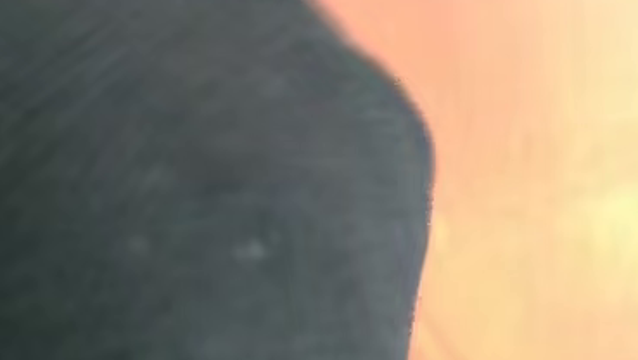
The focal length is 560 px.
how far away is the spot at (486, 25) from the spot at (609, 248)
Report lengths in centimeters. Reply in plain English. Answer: Between the spot at (609, 248) and the spot at (486, 25), the distance is 32.6 centimetres.
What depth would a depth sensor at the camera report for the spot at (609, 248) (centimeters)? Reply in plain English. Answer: From where the picture was taken, the spot at (609, 248) is about 63.5 centimetres away.
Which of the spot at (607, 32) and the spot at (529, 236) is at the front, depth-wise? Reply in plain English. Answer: When the spot at (607, 32) and the spot at (529, 236) are compared by distance to the camera, the closer is the spot at (607, 32).
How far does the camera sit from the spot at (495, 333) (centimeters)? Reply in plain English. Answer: The range from the camera to the spot at (495, 333) is 79.3 centimetres.
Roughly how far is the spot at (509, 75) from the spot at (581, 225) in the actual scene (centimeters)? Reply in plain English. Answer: The vector from the spot at (509, 75) to the spot at (581, 225) has a length of 22.0 centimetres.
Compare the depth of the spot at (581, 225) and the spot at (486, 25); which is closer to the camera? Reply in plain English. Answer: Comparing the spot at (581, 225) with the spot at (486, 25), the nearer to the camera is the spot at (486, 25).
